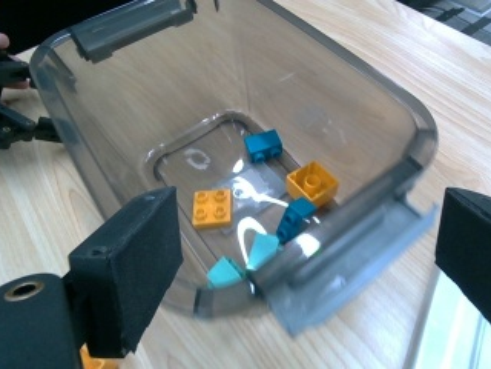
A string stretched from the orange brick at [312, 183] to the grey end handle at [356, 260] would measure 144 mm.
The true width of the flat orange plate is 33 mm.
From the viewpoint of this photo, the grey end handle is 149 mm away.
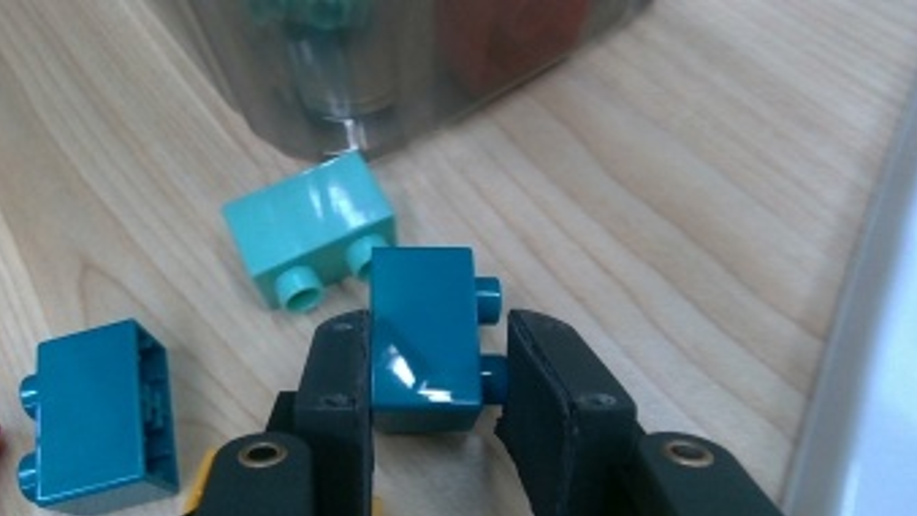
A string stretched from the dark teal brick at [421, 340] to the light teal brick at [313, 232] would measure 41 mm.
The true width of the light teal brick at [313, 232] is 32 mm.
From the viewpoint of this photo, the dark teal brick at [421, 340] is 90 mm away.
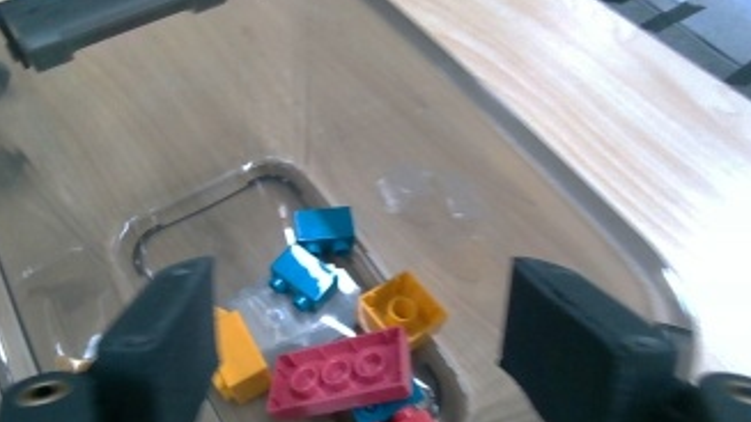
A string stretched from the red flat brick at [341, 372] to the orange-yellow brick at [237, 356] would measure 49 mm.
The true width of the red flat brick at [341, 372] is 29 mm.
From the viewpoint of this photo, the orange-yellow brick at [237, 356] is 232 mm away.
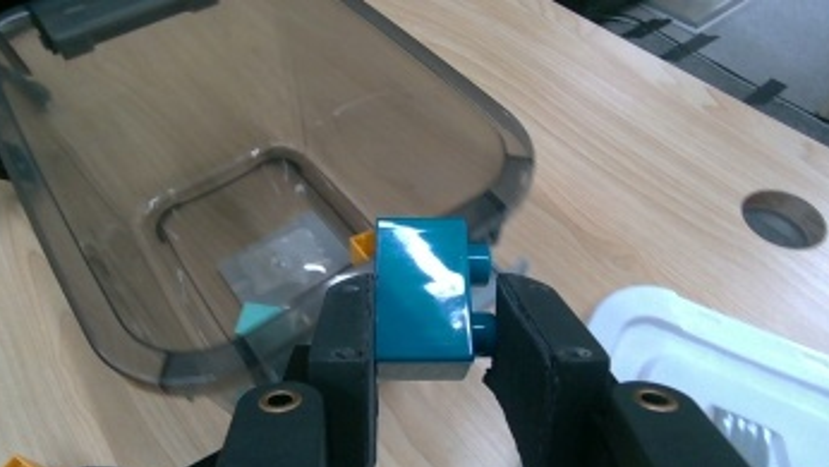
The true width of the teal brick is 18 mm.
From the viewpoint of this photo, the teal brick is 98 mm away.
